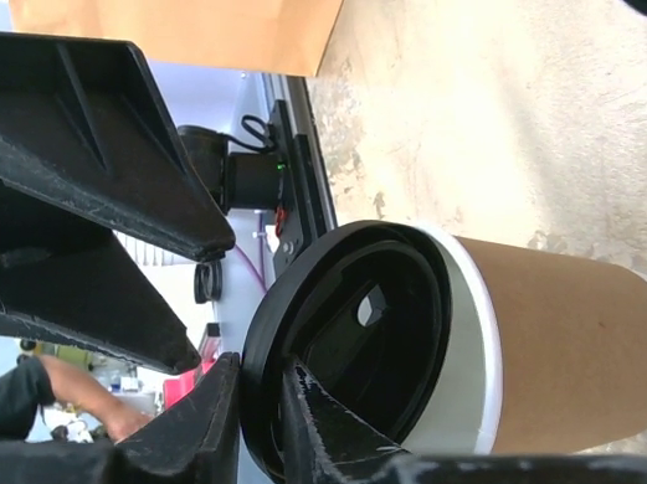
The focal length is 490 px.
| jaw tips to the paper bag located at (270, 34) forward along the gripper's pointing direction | 0.377 meters. |
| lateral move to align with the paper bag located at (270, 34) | Right: 0.004 meters. |
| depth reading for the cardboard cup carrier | 0.136 meters. |
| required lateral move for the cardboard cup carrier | Right. |
